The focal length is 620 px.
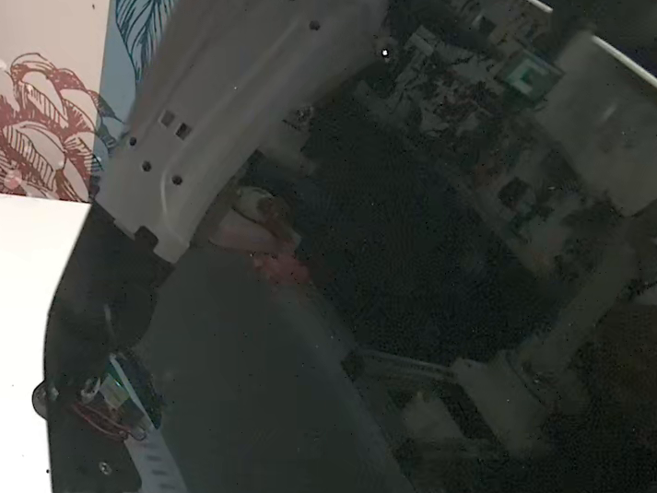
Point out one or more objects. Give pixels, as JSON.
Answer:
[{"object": "phone", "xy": [578, 402]}]

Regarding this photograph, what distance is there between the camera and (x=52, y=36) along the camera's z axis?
58.7cm

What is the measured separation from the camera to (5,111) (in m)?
0.60

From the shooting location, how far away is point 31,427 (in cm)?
36.8

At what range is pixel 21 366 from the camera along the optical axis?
1.335 ft

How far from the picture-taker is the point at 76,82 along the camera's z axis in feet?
2.02
